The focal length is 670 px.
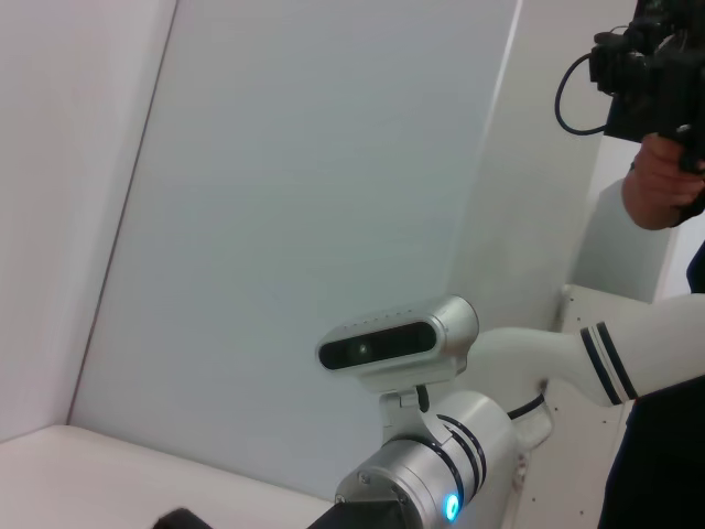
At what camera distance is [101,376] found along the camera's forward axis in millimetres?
799

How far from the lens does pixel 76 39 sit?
0.653m

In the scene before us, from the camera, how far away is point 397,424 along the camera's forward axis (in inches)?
16.46

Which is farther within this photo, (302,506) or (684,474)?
(684,474)

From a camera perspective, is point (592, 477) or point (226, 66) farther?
point (592, 477)

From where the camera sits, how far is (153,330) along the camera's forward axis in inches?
31.23

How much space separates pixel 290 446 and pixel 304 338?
0.408ft

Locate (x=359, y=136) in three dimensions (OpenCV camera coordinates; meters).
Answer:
(0.016, -0.149, 0.762)

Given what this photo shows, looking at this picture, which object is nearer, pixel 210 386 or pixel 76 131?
pixel 76 131

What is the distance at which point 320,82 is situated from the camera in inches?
30.36

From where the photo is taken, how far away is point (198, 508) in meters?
0.651

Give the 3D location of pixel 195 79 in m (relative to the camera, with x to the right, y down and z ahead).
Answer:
(-0.177, -0.222, 0.798)

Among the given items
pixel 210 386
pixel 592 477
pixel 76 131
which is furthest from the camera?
pixel 592 477

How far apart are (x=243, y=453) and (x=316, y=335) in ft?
0.526

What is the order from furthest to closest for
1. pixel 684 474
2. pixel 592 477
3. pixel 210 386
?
pixel 592 477
pixel 684 474
pixel 210 386

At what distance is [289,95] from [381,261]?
22.1 centimetres

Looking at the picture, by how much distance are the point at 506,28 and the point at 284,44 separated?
0.817 feet

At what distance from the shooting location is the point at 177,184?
2.609 feet

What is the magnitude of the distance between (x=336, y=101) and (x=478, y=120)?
0.161m

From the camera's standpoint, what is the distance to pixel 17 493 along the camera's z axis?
0.579m

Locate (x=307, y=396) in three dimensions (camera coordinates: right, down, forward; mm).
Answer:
(-43, 147, 766)

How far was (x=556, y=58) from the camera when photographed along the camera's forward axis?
94.0 centimetres

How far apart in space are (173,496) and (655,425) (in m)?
0.733
